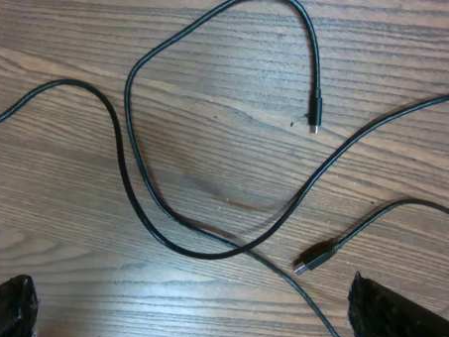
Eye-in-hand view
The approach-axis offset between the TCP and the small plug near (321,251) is 16.5 cm.
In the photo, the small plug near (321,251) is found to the right of the gripper.
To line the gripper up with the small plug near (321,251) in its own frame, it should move 11.5 cm right and 11.7 cm down.
